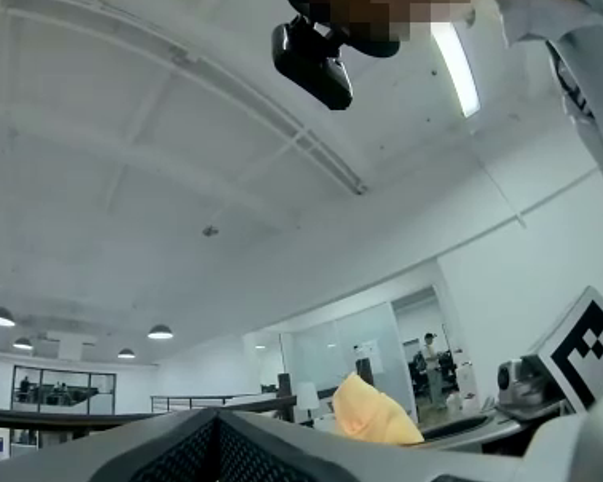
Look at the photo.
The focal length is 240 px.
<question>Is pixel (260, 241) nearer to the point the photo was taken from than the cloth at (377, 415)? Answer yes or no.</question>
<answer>no</answer>
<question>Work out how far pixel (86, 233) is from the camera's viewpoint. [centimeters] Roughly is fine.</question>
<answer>Its depth is about 272 centimeters.</answer>
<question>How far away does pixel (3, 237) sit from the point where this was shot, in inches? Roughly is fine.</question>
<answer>74 inches or so.</answer>
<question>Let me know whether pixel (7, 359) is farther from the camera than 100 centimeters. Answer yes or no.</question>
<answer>yes</answer>
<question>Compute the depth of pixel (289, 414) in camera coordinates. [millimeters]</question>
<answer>Close to 1535 millimeters.</answer>
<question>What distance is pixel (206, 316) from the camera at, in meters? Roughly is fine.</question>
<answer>Somewhere near 4.56 meters.</answer>
